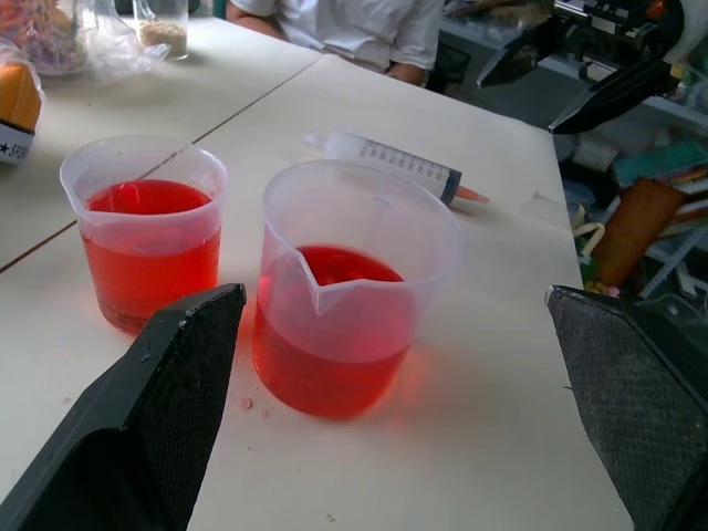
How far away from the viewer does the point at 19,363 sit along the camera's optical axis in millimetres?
212

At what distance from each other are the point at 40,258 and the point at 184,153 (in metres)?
0.117

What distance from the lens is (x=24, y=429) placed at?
19.1cm

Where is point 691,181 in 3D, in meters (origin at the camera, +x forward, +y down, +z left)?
(1.245, -0.248, -0.970)

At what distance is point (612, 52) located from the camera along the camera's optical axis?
0.928 ft

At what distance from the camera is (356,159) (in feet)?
1.257

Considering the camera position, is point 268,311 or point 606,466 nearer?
point 606,466

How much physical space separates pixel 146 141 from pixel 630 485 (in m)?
0.245

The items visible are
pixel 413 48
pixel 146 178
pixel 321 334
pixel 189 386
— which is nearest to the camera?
pixel 189 386

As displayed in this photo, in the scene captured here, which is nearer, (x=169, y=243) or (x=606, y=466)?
(x=606, y=466)

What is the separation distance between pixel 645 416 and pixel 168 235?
189 mm

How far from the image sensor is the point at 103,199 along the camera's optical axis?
8.71 inches

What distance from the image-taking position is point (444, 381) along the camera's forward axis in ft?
0.881

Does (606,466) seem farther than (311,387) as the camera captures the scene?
No

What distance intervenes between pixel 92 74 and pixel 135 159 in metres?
0.278

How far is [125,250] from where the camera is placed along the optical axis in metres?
0.199

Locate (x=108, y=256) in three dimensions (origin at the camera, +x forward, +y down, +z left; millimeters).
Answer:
(202, -5, 116)

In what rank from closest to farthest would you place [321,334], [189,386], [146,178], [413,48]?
[189,386] → [321,334] → [146,178] → [413,48]

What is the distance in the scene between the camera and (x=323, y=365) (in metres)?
0.206

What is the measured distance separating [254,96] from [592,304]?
502 millimetres

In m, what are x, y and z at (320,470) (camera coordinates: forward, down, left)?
(0.210, 0.099, 0.017)

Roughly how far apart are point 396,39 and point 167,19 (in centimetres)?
56.0

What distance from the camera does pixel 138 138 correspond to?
0.227 metres
